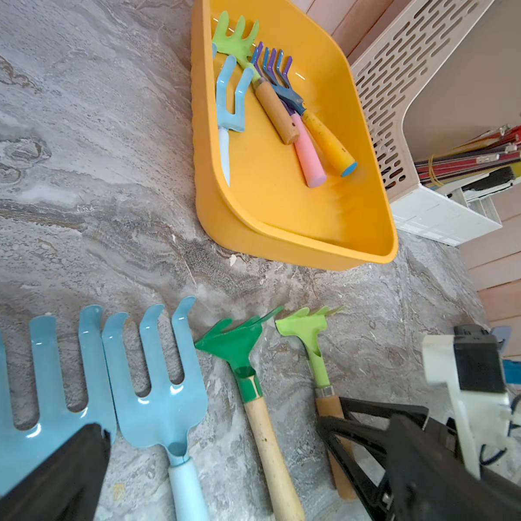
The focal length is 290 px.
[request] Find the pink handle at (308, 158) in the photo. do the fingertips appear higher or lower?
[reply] Lower
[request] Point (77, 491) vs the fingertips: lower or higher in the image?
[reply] Lower
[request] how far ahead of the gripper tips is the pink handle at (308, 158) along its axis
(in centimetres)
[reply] 33.5 centimeters
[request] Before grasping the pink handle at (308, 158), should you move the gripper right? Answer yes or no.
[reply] Yes
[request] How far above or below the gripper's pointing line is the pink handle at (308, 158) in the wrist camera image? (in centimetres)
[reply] Up: 3.4 centimeters
